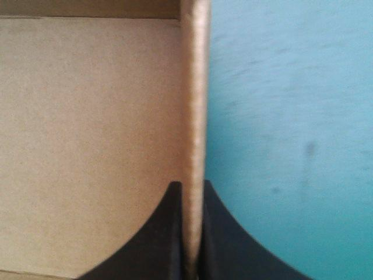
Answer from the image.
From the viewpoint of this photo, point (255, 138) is 22 cm away.
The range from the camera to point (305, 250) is 23 cm.
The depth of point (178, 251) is 7 cm.
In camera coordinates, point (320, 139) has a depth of 22 cm.
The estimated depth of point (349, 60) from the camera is 21 cm.
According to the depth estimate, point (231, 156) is 22 cm from the camera.
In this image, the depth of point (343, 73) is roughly 21 cm.
